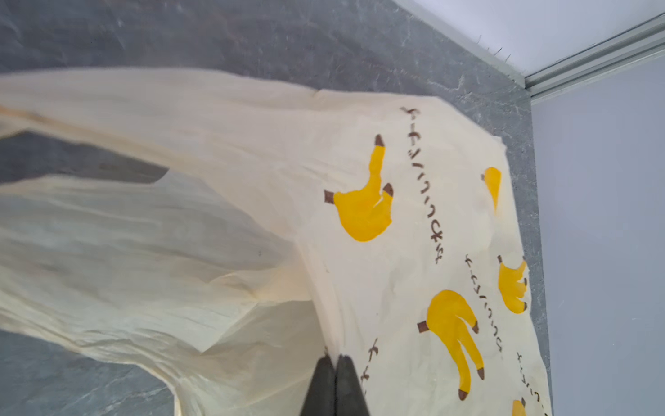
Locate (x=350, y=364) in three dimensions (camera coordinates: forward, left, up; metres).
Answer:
(0.089, -0.005, -0.042)

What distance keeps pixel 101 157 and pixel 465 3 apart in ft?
1.38

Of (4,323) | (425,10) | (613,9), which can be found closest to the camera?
(4,323)

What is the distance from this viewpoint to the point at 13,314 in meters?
0.15

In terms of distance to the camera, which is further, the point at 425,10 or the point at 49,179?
the point at 425,10

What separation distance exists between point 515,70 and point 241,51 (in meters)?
0.46

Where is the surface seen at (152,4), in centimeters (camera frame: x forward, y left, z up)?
(20.1, 12.1, 12.8)

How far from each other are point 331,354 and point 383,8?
333 mm

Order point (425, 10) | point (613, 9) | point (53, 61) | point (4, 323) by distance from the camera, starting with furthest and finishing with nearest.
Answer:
point (613, 9)
point (425, 10)
point (53, 61)
point (4, 323)

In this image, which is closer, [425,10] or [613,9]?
[425,10]

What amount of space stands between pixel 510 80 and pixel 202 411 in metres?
0.53

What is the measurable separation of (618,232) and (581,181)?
0.08 metres

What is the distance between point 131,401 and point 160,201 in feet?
0.35

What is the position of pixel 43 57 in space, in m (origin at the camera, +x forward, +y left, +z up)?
(0.168, 0.162, 0.079)

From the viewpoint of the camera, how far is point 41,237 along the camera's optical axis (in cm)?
15.4

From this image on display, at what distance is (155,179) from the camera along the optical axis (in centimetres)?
18.8

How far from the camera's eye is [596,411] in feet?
1.31

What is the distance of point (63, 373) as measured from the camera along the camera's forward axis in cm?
16.0

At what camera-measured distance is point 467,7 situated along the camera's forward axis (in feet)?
1.26

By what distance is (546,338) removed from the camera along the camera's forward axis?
432 millimetres

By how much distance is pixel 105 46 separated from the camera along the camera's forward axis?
0.605ft

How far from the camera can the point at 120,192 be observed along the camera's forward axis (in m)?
0.18

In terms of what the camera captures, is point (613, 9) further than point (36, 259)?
Yes
